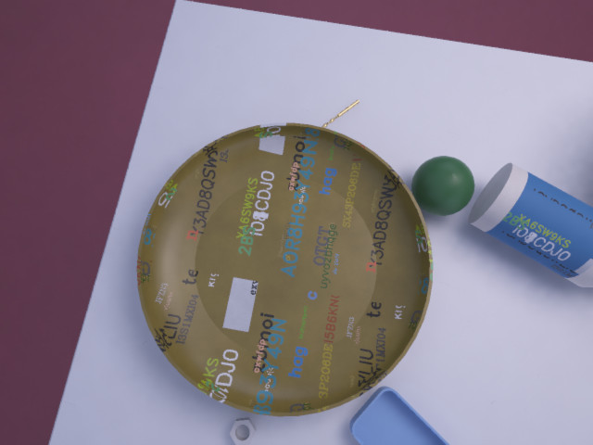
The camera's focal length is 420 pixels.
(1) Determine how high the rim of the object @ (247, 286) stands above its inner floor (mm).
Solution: 33
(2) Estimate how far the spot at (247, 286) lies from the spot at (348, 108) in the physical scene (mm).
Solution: 213
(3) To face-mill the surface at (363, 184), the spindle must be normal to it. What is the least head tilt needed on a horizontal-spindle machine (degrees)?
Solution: 64
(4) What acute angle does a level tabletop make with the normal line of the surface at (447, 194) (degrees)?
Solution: 53
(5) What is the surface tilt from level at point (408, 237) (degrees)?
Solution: 37
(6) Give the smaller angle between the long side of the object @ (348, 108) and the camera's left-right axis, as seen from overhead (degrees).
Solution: 39
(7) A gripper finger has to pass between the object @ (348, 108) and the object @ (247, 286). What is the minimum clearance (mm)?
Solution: 22
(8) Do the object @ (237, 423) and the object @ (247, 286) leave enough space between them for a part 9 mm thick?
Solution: yes
